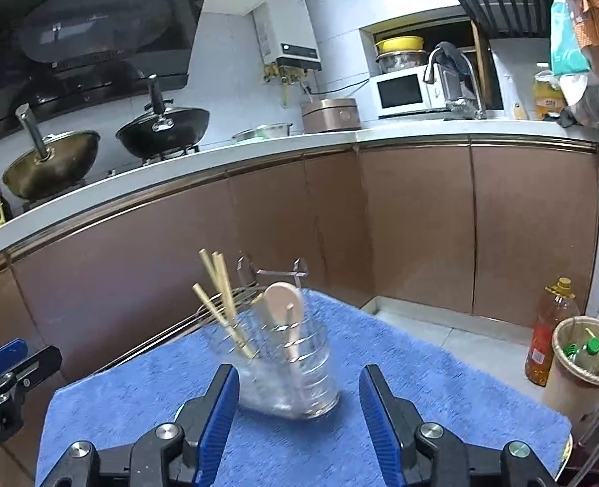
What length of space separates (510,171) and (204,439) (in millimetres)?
1035

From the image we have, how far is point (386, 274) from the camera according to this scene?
4.162 feet

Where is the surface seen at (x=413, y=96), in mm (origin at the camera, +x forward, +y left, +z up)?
(1385, -572, 778)

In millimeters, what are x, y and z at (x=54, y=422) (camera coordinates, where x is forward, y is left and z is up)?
(323, 412, -272)

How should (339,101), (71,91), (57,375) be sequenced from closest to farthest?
(57,375), (71,91), (339,101)

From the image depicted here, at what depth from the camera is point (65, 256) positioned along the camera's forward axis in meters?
0.490

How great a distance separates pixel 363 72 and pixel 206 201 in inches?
52.57

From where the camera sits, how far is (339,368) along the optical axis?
0.389 m

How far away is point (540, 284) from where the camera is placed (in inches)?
31.45

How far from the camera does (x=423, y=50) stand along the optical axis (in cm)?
135.5

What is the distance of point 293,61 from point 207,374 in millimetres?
1594

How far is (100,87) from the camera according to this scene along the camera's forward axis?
2.917 feet

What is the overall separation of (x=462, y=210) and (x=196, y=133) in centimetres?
91.4

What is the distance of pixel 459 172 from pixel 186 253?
86.8 centimetres

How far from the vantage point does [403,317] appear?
50.02 inches

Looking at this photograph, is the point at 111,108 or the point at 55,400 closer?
the point at 55,400

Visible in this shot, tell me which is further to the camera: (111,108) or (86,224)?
(111,108)

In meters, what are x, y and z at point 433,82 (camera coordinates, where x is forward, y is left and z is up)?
(1.097, -0.556, 0.709)

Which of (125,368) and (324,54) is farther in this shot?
(324,54)

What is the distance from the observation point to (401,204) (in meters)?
1.113

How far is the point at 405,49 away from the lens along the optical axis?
1354 millimetres

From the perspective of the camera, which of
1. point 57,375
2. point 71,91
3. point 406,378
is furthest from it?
point 71,91

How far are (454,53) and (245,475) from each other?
1.481 m
